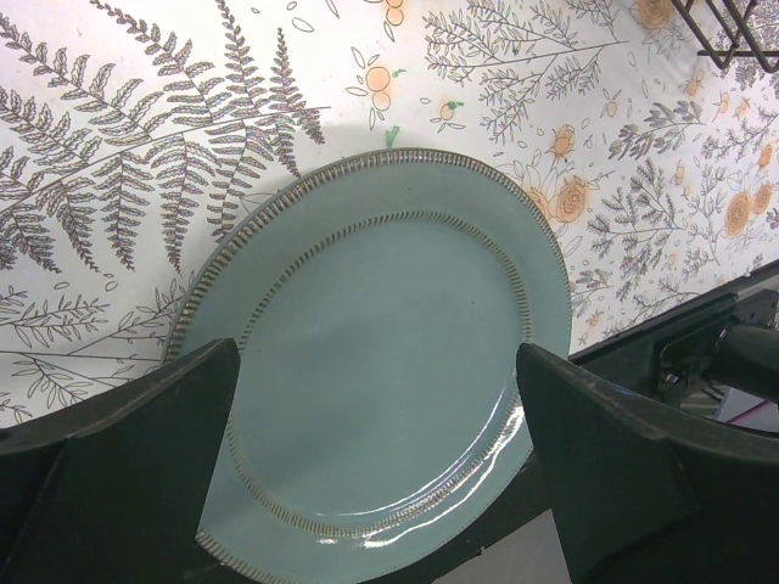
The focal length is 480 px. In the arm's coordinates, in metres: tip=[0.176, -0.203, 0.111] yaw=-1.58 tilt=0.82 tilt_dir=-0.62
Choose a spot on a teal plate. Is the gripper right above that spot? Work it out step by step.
Teal plate: pixel (380, 295)
Going straight down, the gripper lands at: (296, 307)
Error right in the picture ≈ 0.042 m
Error up in the picture ≈ 0.000 m
Picture right, in the arm's axes = (cos(yaw), sin(yaw)) = (cos(-1.58), sin(-1.58)) = (-0.009, -1.000)
Picture up, in the arm's axes = (-sin(yaw), cos(yaw)) = (1.000, -0.009)
Move = error right × picture right + error up × picture up = 0.042 × (-0.009, -1.000) + 0.000 × (1.000, -0.009) = (0.000, -0.042) m
New position = tip + move = (0.176, -0.203) + (0.000, -0.042) = (0.176, -0.245) m
Length of the move = √(0.000² + (-0.042)²) = 0.042 m
Lined up (within 0.02 m)? 0.042 ≥ 0.02, so no
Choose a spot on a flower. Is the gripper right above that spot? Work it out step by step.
Flower: pixel (737, 213)
Going straight down, the gripper lands at: (296, 307)
Error right in the picture ≈ 0.418 m
Error up in the picture ≈ 0.027 m
Picture right, in the arm's axes = (cos(yaw), sin(yaw)) = (cos(-1.58), sin(-1.58)) = (-0.009, -1.000)
Picture up, in the arm's axes = (-sin(yaw), cos(yaw)) = (1.000, -0.009)
Move = error right × picture right + error up × picture up = 0.418 × (-0.009, -1.000) + 0.027 × (1.000, -0.009) = (0.023, -0.418) m
New position = tip + move = (0.176, -0.203) + (0.023, -0.418) = (0.199, -0.621) m
Length of the move = √(0.023² + (-0.418)²) = 0.419 m
Lined up (within 0.02 m)? 0.419 ≥ 0.02, so no
